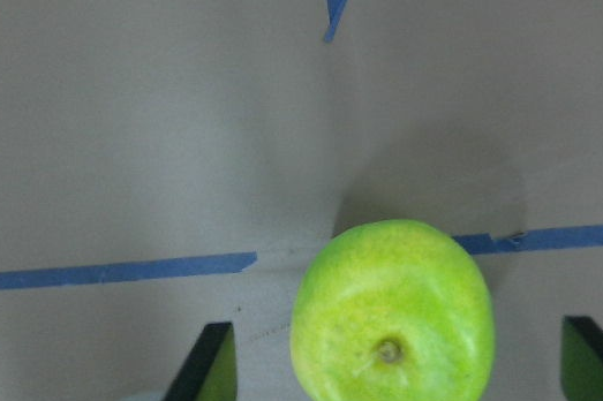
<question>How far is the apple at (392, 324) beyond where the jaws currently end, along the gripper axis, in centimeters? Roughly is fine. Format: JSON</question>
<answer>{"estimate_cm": 3}</answer>
